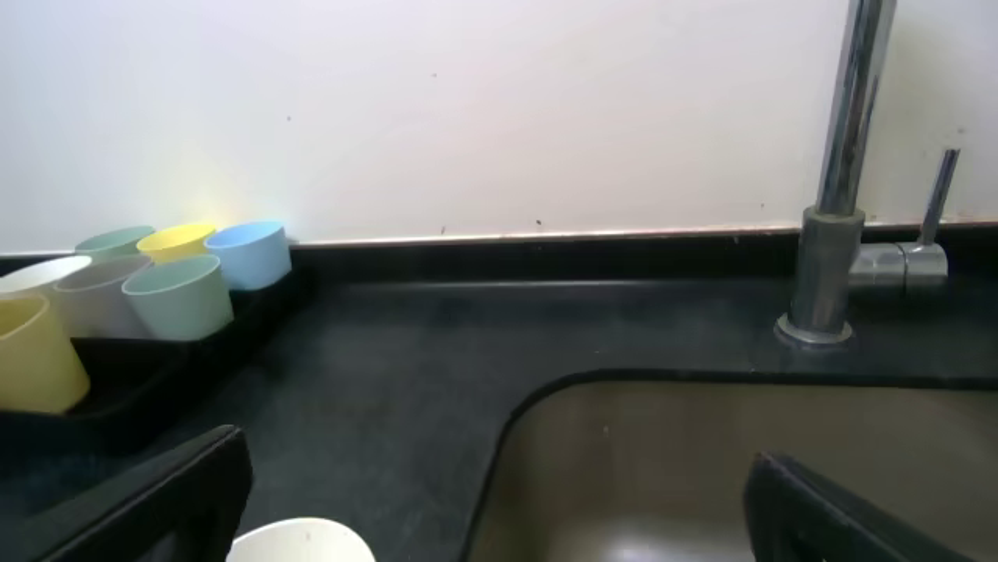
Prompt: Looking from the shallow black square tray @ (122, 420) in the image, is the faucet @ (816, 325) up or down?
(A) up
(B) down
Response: A

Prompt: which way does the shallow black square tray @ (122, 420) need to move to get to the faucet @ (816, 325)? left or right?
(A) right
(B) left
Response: A

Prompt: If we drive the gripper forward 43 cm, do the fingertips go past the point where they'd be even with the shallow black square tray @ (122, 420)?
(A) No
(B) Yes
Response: B

